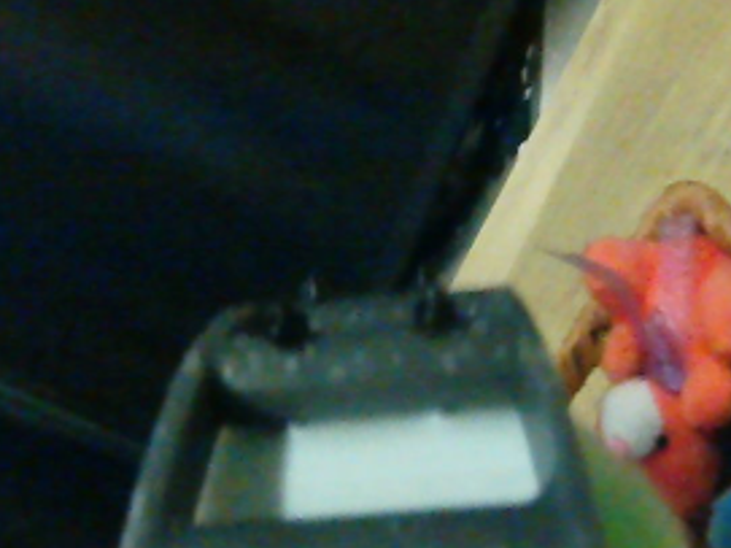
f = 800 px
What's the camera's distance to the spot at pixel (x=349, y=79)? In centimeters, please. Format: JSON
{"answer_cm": 51}
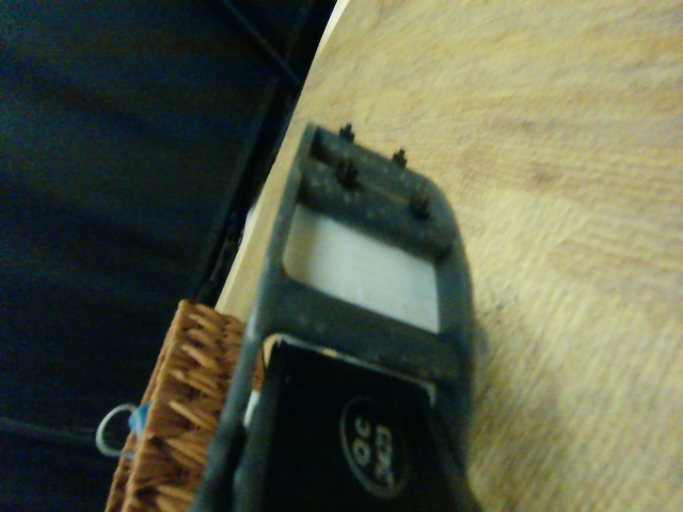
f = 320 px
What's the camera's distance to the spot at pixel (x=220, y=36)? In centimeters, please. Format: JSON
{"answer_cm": 54}
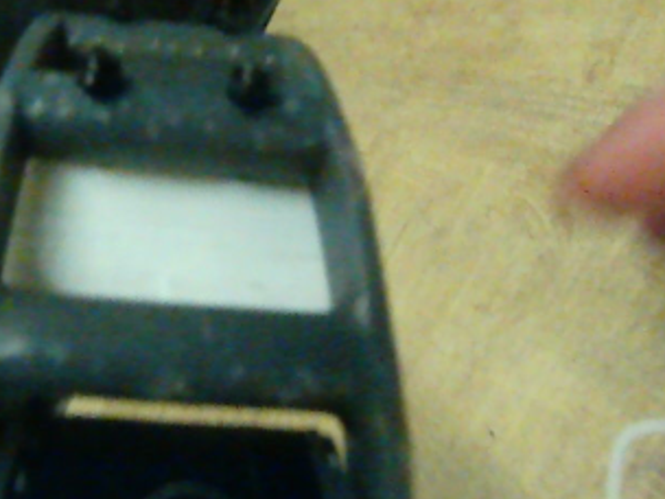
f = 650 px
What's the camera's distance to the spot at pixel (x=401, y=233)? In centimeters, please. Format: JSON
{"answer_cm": 31}
